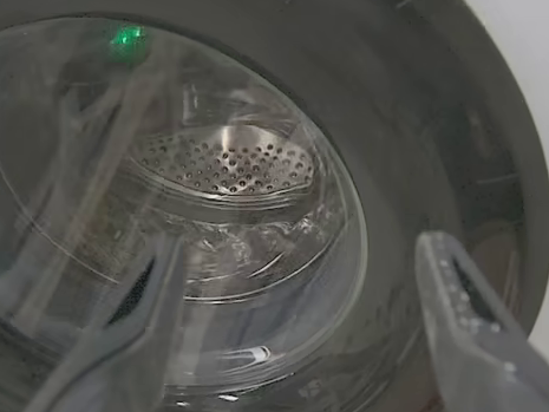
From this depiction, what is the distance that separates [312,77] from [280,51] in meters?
0.021

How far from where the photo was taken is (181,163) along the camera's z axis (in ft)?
1.484

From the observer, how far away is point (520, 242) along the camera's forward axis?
308mm

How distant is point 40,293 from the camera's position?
0.474 meters

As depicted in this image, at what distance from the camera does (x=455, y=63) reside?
10.18 inches

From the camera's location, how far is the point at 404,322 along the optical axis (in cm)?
37.5

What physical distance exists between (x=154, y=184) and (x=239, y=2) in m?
0.223

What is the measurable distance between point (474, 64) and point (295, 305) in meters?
0.251

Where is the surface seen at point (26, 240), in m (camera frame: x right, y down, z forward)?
(-0.197, 0.027, 0.466)

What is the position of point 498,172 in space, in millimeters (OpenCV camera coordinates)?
(112, -17, 288)

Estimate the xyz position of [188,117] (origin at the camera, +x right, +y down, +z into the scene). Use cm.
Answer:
(-6.3, -6.4, 42.5)

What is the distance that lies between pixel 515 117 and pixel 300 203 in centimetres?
21.4

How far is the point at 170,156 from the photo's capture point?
44.9 centimetres

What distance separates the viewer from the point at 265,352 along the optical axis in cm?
45.8

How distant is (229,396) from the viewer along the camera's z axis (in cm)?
46.2

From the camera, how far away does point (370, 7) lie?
25.4cm
